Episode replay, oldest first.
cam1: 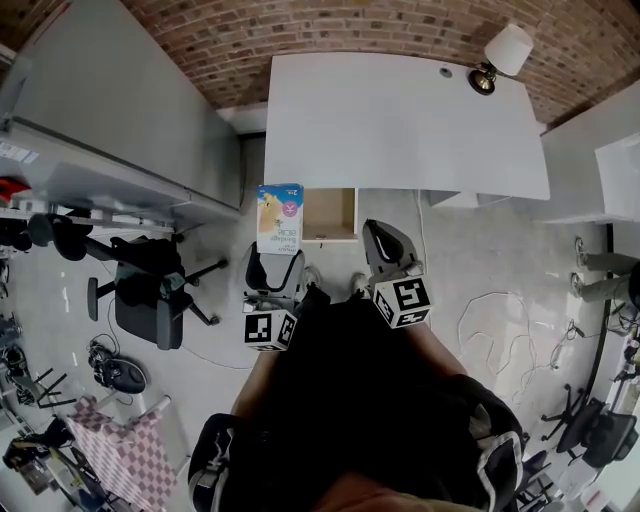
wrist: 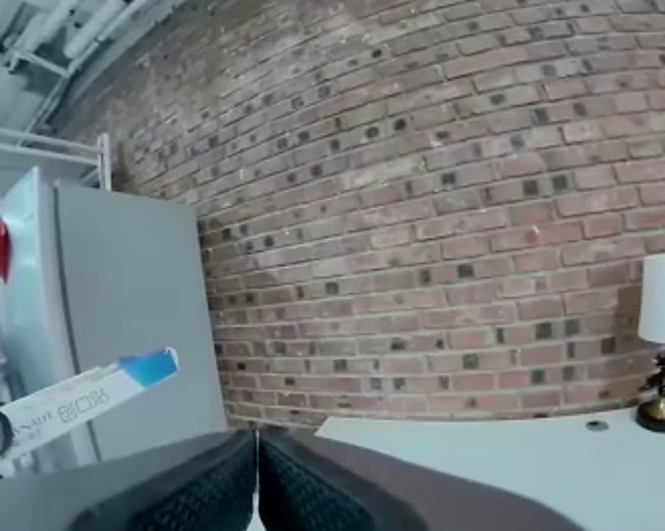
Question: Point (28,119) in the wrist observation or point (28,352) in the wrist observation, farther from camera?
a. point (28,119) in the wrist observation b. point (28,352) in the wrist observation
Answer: a

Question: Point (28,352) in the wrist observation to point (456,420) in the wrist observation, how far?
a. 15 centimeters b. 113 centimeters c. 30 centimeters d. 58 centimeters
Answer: b

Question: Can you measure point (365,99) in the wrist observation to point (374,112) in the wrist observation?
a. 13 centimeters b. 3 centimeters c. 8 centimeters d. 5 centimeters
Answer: d

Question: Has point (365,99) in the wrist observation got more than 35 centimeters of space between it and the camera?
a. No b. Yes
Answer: b

